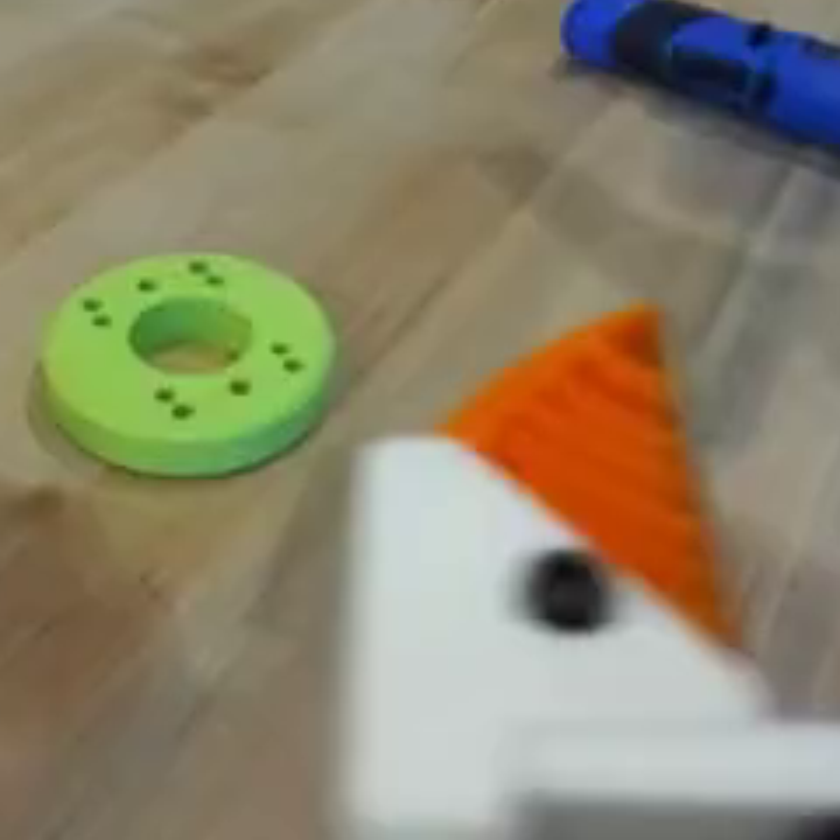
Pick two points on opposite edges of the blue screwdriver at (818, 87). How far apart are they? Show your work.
Real span ≈ 4.4 cm
Opposite edges: (804, 139), (832, 42)
Span in the image = sqrt((832 - 804)^2 + (139 - 42)^2) = 101 px
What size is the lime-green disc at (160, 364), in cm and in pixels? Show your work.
Real span ≈ 8.5 cm
Opposite edges: (43, 364), (330, 364)
Span in the image = 330 - 43 = 287 px
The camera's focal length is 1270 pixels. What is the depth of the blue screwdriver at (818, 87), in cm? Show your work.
Distance = focal length * real span / span in the image = 1270 * 4.4 / 101 = 55.3 cm
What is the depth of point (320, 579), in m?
0.353
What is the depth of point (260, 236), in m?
0.474
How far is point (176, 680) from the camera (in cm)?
32.3
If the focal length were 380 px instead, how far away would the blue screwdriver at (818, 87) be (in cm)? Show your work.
Distance = focal length * real span / span in the image = 380 * 4.4 / 101 = 16.6 cm
